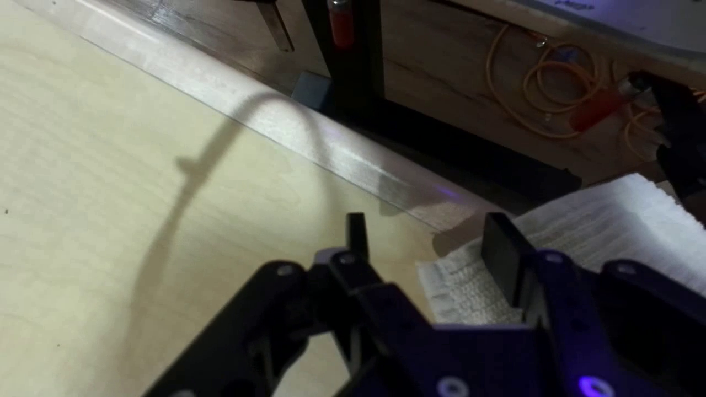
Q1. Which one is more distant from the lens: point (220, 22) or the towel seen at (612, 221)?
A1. point (220, 22)

